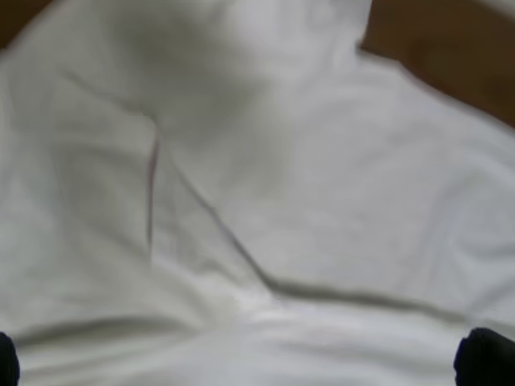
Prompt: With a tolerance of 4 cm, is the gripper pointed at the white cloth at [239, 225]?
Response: No.

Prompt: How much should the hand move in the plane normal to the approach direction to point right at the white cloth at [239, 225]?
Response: Right: 0.1 cm / down: 9.6 cm.

